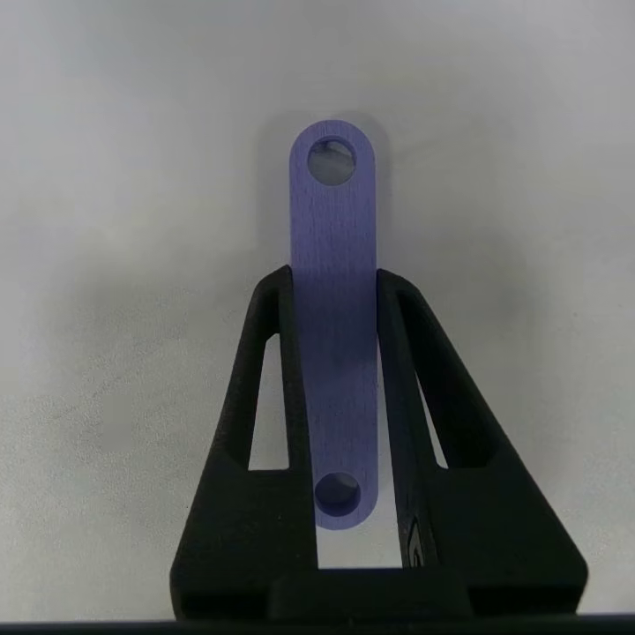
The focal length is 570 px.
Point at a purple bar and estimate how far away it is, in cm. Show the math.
Location: (330, 208)
Endpoints: (331, 120), (336, 528)
Apparent span = sqrt((336 - 331)^2 + (528 - 120)^2) = 408 px
True span: about 8.2 cm
Depth = focal length * true span / apparent span = 570 * 8.2 / 408 = 11.5 cm
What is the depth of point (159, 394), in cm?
12.6
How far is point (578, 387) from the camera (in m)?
0.126
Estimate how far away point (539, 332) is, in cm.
12.5
